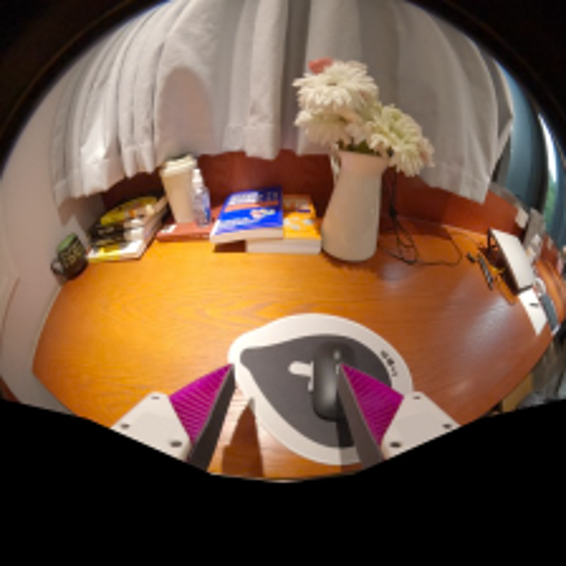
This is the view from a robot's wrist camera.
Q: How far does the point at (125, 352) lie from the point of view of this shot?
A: I'd say 27.4 cm.
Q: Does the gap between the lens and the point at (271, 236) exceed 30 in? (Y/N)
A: N
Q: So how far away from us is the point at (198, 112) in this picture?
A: Looks like 33.1 cm.
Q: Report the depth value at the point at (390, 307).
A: About 35.5 cm.
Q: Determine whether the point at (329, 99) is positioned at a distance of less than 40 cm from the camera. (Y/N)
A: Y
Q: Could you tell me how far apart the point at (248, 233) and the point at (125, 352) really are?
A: 31.4 cm or so.
